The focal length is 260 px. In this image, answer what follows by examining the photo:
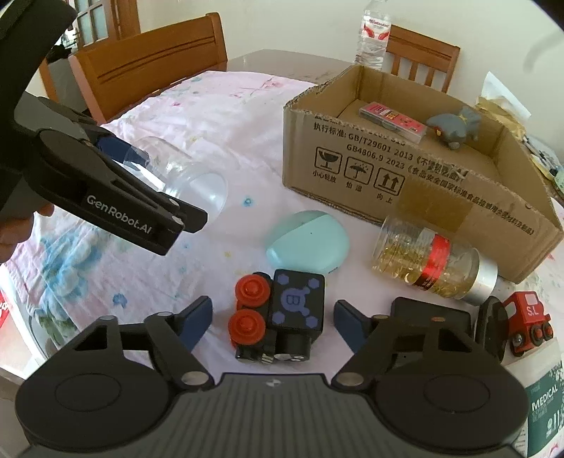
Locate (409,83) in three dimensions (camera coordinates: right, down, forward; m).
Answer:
(0.194, -0.226, 0.287)

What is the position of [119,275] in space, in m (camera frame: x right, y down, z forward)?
(-0.114, 0.025, 0.170)

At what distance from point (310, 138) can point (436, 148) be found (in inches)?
8.23

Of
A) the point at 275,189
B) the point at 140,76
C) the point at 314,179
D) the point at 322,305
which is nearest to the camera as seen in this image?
the point at 322,305

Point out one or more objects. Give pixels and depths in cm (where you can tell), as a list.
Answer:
- mint egg-shaped case (307, 240): 16.7 cm
- red toy wagon (529, 321)
- black toy train engine (279, 317): 12.9 cm

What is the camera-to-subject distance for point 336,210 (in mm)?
214

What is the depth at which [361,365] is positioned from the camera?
0.06 meters

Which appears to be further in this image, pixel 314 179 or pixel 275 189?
pixel 275 189

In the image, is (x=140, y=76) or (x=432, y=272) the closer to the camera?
(x=432, y=272)

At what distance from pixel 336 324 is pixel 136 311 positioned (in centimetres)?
12.8

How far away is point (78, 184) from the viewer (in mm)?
78

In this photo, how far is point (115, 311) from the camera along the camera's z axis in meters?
0.15

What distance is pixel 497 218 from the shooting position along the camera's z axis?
0.14 m

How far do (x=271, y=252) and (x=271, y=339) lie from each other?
60mm

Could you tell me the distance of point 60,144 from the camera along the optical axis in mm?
78

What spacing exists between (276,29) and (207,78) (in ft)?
3.36

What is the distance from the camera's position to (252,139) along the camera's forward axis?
0.27m

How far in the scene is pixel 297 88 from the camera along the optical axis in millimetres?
376
